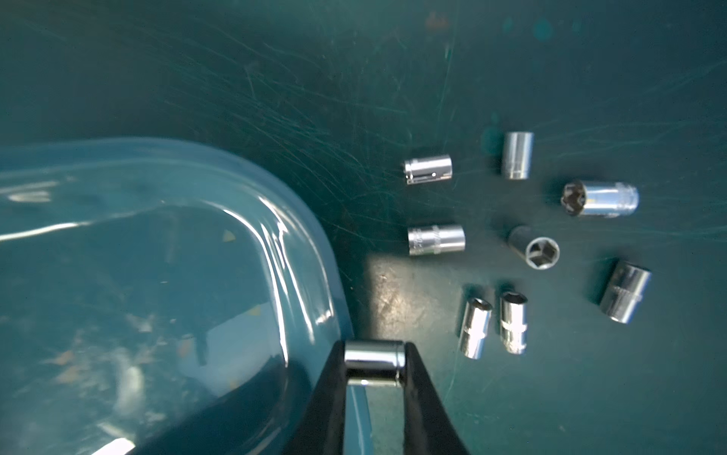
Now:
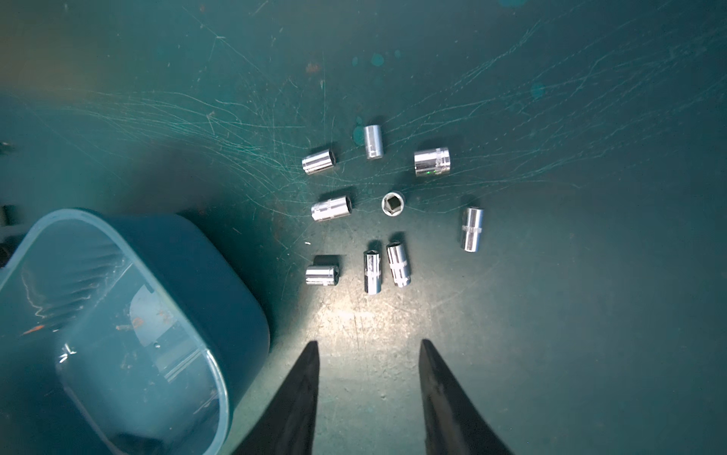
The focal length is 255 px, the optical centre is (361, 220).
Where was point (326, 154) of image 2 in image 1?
[446, 162]
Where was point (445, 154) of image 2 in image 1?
[630, 192]
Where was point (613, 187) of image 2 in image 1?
out of view
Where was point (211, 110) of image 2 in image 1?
[254, 58]
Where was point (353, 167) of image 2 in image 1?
[471, 183]
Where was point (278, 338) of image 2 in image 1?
hidden
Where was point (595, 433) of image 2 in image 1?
out of view
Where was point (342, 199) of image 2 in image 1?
[457, 231]
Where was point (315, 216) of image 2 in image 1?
[412, 248]
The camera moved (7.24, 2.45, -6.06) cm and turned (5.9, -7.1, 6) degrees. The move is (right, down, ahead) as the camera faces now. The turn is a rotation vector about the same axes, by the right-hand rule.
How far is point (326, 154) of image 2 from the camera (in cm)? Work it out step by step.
Match in image 1: (446, 162)
Lens distortion: small
Corrected for the turn = (446, 162) rotated by (-5.9, 7.1, -6) degrees = (475, 176)
Shift in x = 475 - 326 = 149 px
Pixels from centre = 475 - 361 = 114 px
Depth = (focal length * move right - pixels from centre * move ahead) / shift = (255 * 7.24 - 114 * (-6.06)) / 149 = (1846.2 - (-690.84)) / 149 = 2537.04 / 149 = 17.0 cm
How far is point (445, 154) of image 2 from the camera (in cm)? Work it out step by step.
Match in image 1: (630, 192)
Lens distortion: small
Corrected for the turn = (630, 192) rotated by (-5.9, 7.1, -6) degrees = (699, 182)
Shift in x = 699 - 445 = 254 px
Pixels from centre = 699 - 361 = 338 px
Depth = (focal length * move right - pixels from centre * move ahead) / shift = (255 * 7.24 - 338 * (-6.06)) / 254 = (1846.2 - (-2048.28)) / 254 = 3894.48 / 254 = 15.3 cm
